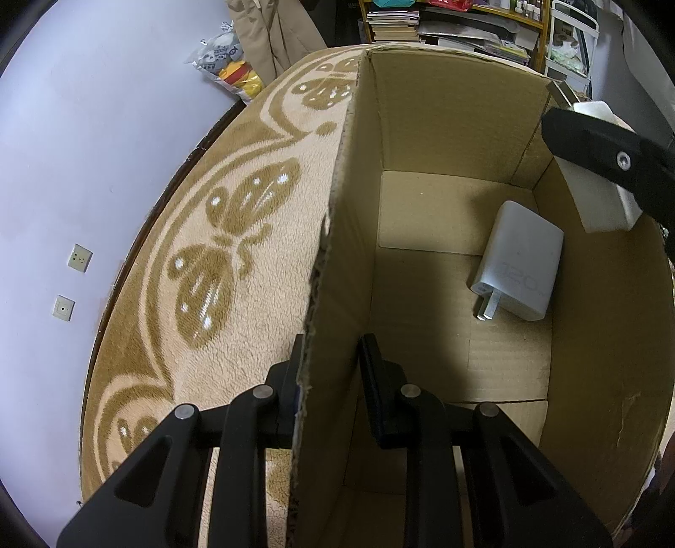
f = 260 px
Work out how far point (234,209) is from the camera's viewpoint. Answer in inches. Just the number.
9.3
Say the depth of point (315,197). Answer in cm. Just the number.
21.1
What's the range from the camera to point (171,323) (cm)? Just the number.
21.1
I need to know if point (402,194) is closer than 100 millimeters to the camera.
No
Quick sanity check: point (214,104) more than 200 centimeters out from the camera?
No
